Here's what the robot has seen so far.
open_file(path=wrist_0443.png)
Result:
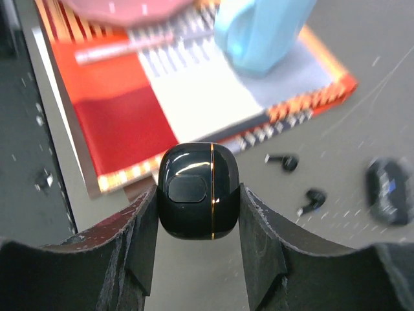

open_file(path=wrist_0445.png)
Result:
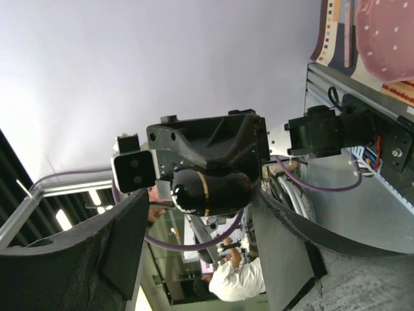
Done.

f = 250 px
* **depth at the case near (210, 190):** 13.3 cm
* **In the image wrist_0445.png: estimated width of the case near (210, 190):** 2.1 cm
